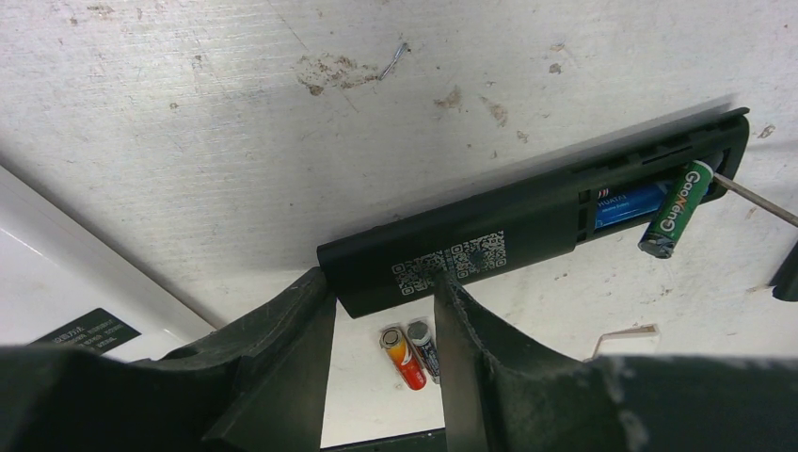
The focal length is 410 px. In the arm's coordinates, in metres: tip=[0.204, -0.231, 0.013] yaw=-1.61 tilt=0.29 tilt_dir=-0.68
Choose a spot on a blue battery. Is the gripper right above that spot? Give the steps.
Blue battery: at (638, 201)
Going straight down, the gripper lands at: (382, 277)
Offset right in the image ≈ 0.090 m
Offset up in the image ≈ 0.026 m
Image right, in the arm's axes = (cos(yaw), sin(yaw)) = (cos(-1.61), sin(-1.61)) = (-0.039, -0.999)
Image up, in the arm's axes = (-sin(yaw), cos(yaw)) = (0.999, -0.039)
Move = offset right × image right + offset up × image up = 0.090 × (-0.039, -0.999) + 0.026 × (0.999, -0.039) = (0.022, -0.091) m
Goal = tip + move = (0.204, -0.231) + (0.022, -0.091) = (0.226, -0.322) m
Length of the move = √(0.022² + (-0.091)²) = 0.094 m
Lined up (within 0.02 m)? 0.094 ≥ 0.02, so no
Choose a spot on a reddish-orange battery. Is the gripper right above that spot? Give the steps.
Reddish-orange battery: at (394, 344)
Going straight down, the gripper lands at: (382, 277)
Offset right in the image ≈ 0.005 m
Offset up in the image ≈ -0.046 m
Image right, in the arm's axes = (cos(yaw), sin(yaw)) = (cos(-1.61), sin(-1.61)) = (-0.039, -0.999)
Image up, in the arm's axes = (-sin(yaw), cos(yaw)) = (0.999, -0.039)
Move = offset right × image right + offset up × image up = 0.005 × (-0.039, -0.999) + (-0.046) × (0.999, -0.039) = (-0.046, -0.003) m
Goal = tip + move = (0.204, -0.231) + (-0.046, -0.003) = (0.158, -0.234) m
Length of the move = √((-0.046)² + (-0.003)²) = 0.046 m
Lined up (within 0.02 m)? 0.046 ≥ 0.02, so no
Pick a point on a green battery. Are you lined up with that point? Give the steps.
Green battery: at (682, 200)
Going straight down, the gripper lands at: (382, 277)
Offset right in the image ≈ 0.099 m
Offset up in the image ≈ 0.031 m
Image right, in the arm's axes = (cos(yaw), sin(yaw)) = (cos(-1.61), sin(-1.61)) = (-0.039, -0.999)
Image up, in the arm's axes = (-sin(yaw), cos(yaw)) = (0.999, -0.039)
Move = offset right × image right + offset up × image up = 0.099 × (-0.039, -0.999) + 0.031 × (0.999, -0.039) = (0.027, -0.100) m
Goal = tip + move = (0.204, -0.231) + (0.027, -0.100) = (0.231, -0.331) m
Length of the move = √(0.027² + (-0.100)²) = 0.104 m
Lined up (within 0.02 m)? 0.104 ≥ 0.02, so no
